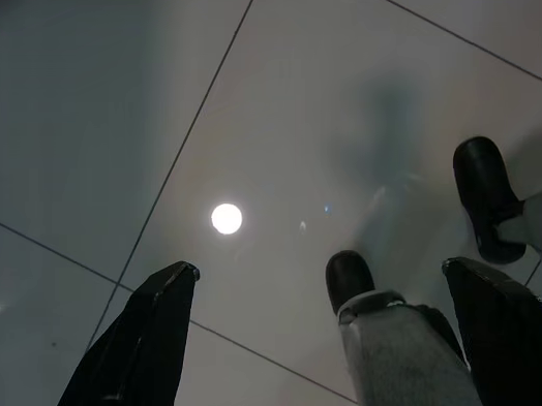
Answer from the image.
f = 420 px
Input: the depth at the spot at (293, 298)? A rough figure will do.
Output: In this image, the depth of the spot at (293, 298) is roughly 27in.
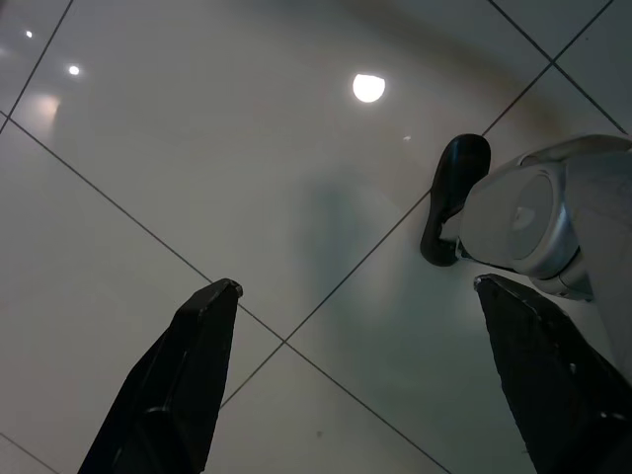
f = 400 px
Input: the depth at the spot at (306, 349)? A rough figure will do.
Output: In this image, the depth of the spot at (306, 349) is roughly 26in.
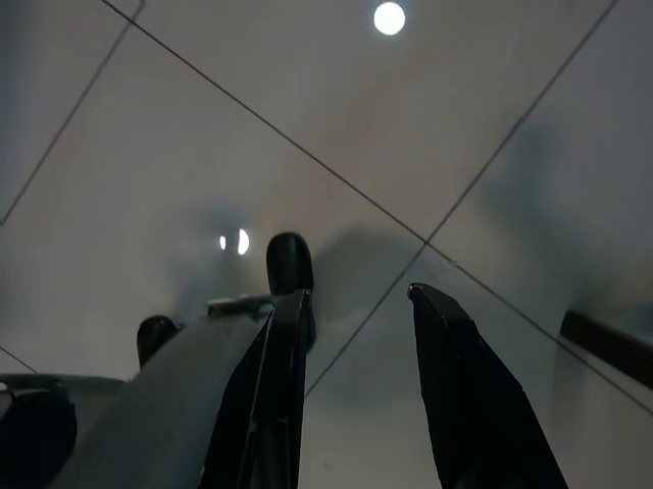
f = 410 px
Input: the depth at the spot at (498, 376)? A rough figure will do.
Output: In this image, the depth of the spot at (498, 376) is roughly 3in.
